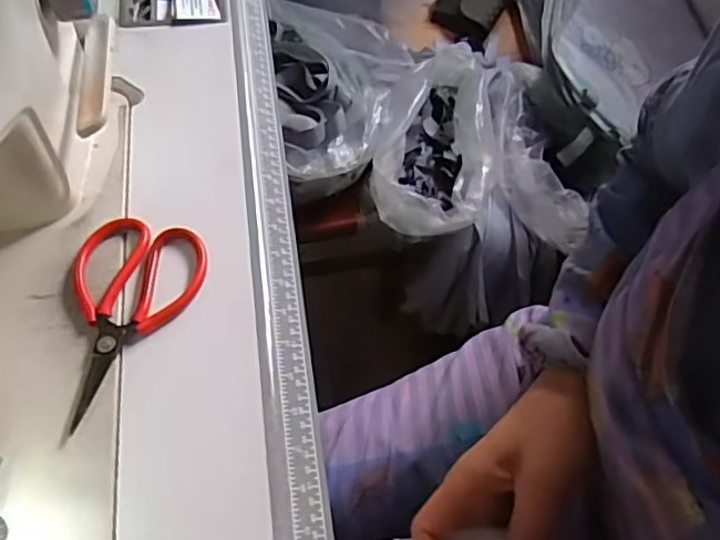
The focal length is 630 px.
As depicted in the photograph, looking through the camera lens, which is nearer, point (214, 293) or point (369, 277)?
point (214, 293)

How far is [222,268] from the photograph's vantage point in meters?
0.47

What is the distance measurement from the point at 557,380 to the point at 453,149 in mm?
631

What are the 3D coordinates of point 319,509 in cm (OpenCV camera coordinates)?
(-2.6, 15.2, 39.8)

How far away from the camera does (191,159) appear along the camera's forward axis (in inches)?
20.26

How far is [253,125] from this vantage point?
1.804 feet

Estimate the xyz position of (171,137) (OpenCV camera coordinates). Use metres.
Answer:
(-0.158, -0.111, 0.528)

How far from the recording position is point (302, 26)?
89.6 cm

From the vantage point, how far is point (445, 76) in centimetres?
92.4

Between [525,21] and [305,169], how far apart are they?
663mm

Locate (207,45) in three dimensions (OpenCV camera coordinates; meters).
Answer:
(-0.142, -0.210, 0.589)

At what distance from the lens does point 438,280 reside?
3.224 ft

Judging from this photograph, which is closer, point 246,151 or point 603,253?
point 603,253

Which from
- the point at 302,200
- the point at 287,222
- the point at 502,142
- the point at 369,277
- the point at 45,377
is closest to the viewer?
the point at 45,377

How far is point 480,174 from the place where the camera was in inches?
36.05

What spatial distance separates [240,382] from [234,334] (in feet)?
0.12

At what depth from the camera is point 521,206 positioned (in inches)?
36.51

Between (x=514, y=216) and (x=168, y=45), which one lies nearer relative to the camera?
(x=168, y=45)

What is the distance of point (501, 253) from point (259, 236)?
540 millimetres

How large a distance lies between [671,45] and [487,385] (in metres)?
0.94

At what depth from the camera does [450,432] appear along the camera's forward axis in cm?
55.3

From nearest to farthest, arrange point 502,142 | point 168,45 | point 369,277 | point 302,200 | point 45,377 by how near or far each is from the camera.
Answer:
point 45,377 < point 168,45 < point 302,200 < point 502,142 < point 369,277

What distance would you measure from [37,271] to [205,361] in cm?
14.8
